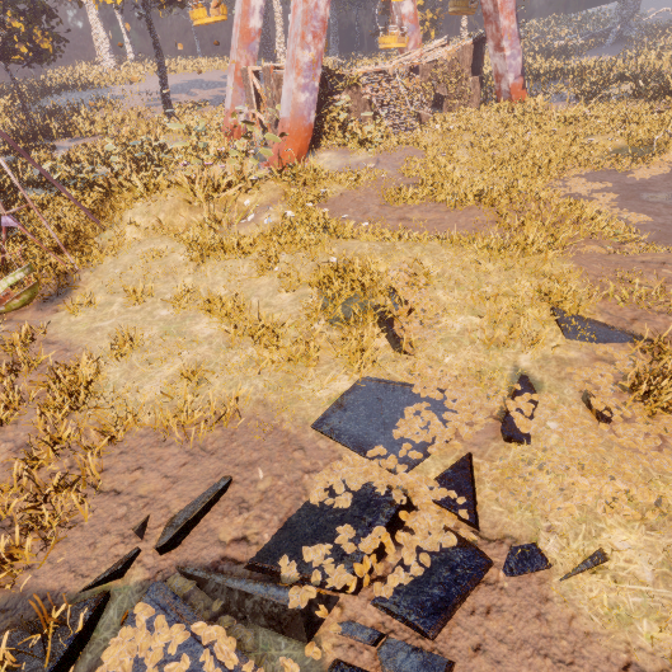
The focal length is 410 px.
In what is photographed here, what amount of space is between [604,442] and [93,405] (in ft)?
25.3

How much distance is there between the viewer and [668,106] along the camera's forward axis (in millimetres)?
20120

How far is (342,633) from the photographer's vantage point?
390 cm

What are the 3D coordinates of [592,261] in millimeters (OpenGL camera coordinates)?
(5530, 1631, -9082)

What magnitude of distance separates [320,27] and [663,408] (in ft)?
61.4

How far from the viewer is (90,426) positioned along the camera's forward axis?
6.23m

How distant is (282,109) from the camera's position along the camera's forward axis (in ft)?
60.5

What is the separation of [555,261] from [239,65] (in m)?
22.3

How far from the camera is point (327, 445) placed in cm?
584

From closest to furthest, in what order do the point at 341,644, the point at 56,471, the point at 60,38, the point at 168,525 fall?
1. the point at 341,644
2. the point at 168,525
3. the point at 56,471
4. the point at 60,38

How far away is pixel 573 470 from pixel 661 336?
3.61m

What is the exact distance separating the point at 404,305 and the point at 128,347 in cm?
545

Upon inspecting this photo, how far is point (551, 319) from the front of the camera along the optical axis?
23.9 feet

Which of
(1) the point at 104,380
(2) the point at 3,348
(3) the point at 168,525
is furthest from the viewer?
(2) the point at 3,348

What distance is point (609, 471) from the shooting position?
4.86 metres

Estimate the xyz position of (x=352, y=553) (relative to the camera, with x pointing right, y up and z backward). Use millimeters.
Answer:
(164, -2341, -4412)

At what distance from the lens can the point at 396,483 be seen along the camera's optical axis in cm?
524

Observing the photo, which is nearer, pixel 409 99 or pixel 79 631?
pixel 79 631

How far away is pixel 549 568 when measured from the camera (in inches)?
170

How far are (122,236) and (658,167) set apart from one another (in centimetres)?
1945

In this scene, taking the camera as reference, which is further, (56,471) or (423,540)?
(56,471)

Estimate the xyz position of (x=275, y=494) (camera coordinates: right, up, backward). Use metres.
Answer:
(-0.81, -2.05, -5.24)
